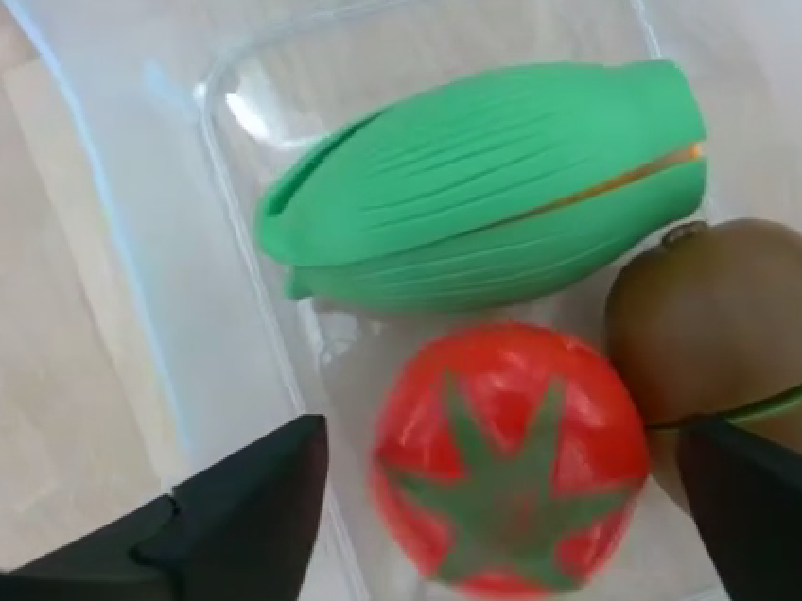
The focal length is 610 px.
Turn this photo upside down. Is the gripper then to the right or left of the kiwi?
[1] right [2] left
1
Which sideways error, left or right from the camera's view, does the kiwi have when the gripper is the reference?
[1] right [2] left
1
